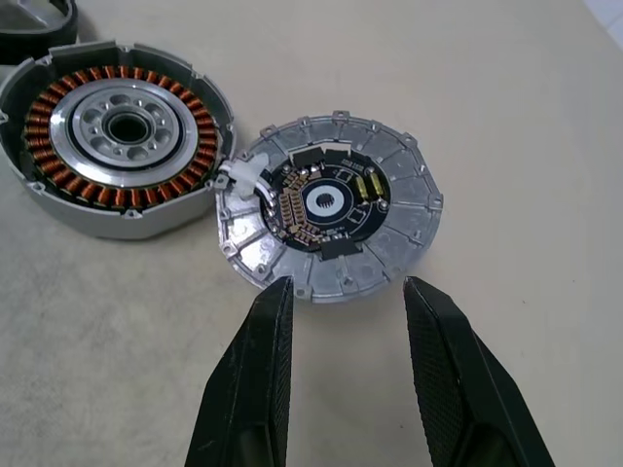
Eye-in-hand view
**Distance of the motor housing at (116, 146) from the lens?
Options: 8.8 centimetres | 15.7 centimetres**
15.7 centimetres

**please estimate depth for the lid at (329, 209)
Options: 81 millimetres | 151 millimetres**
151 millimetres

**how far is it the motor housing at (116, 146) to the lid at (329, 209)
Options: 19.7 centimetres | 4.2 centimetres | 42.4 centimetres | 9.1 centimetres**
9.1 centimetres

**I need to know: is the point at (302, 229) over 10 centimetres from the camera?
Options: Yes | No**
Yes

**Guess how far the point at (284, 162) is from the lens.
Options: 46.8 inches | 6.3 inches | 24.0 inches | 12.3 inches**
6.3 inches

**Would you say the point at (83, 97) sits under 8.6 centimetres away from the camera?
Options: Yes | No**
No

